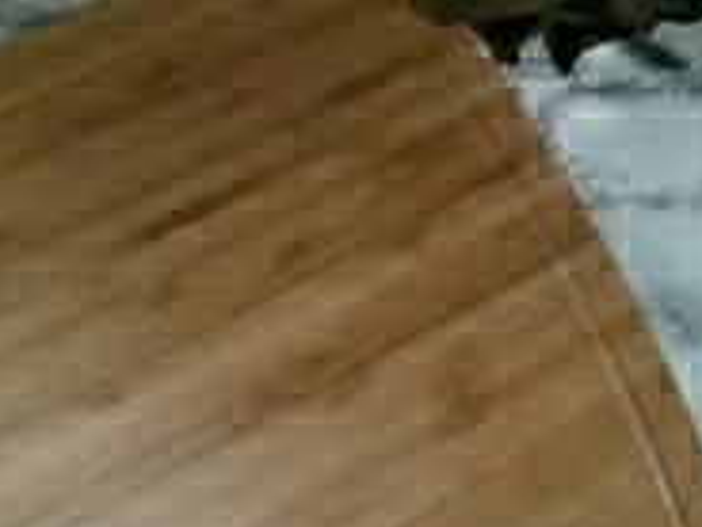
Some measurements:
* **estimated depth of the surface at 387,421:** 41.1 centimetres
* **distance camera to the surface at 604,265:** 44.1 centimetres
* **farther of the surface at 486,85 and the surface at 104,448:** the surface at 486,85
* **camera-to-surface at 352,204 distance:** 42.6 centimetres
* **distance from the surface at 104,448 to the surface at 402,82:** 17.3 centimetres
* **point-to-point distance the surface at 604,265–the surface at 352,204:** 9.8 centimetres
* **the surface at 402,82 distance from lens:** 44.2 centimetres
